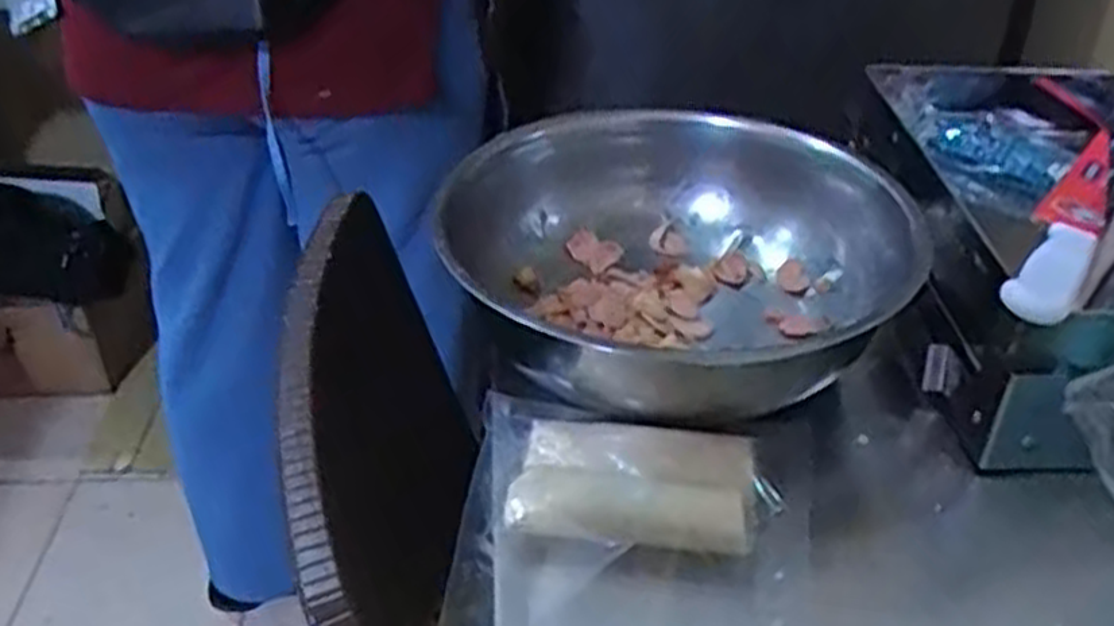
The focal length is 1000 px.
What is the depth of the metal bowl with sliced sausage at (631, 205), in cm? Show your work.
Edges: (439, 258), (932, 258)
Actual size ~ 27.0 cm
Size in the image = 932 - 439 = 493 px
Distance from the camera = focal length * actual size / size in the image = 1000 * 27.0 / 493 = 54.8 cm
